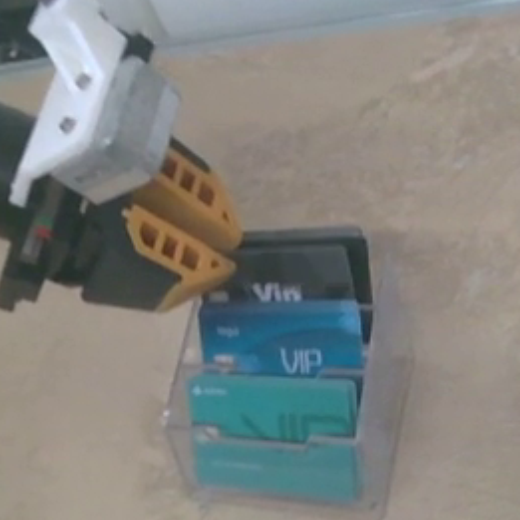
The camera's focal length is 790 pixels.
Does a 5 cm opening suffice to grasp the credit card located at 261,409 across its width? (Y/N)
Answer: Y.
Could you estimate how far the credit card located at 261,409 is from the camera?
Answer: About 382 mm.
